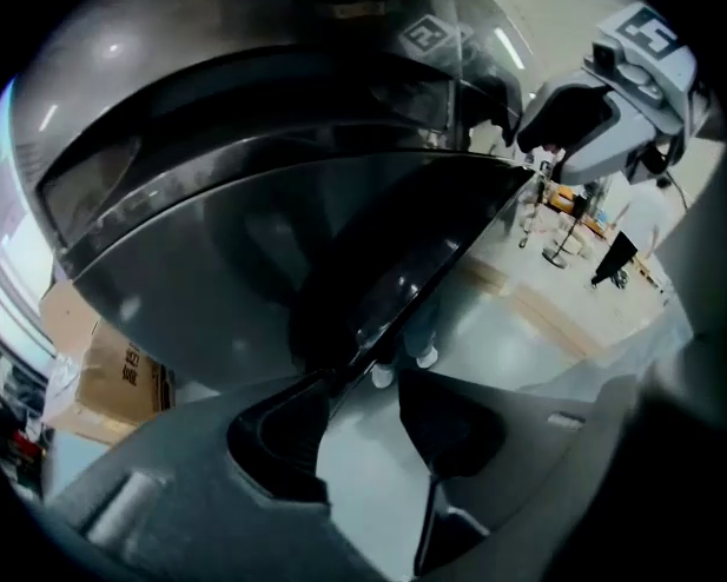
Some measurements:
Prompt: What is the depth value of the spot at 385,443? Answer in a sentence.
Response: I'd estimate 49.1 cm.

Prompt: Tell me how far into the scene the spot at 362,428 sits, measured from the camera. Tell me briefly.
Response: 53.4 cm, roughly.

Prompt: Please tell me the depth of the spot at 382,435 as seen from the camera. Tell me briefly.
Response: Roughly 50.9 cm from the viewpoint.

Prompt: Checking: how far is the spot at 339,432 from my camera right now? Tell me briefly.
Response: 52.9 cm.

Prompt: How far apart are the spot at 362,428 and the spot at 385,443 in real space, point to point? Answer in a sentence.
Response: I get 9.6 cm.

Prompt: Distance of the spot at 367,434 relative to the spot at 339,432? Tell me briefly.
Response: 9.5 cm or so.

Prompt: please estimate depth for the spot at 367,434
Answer in a sentence.
Response: I'd estimate 52.0 cm.

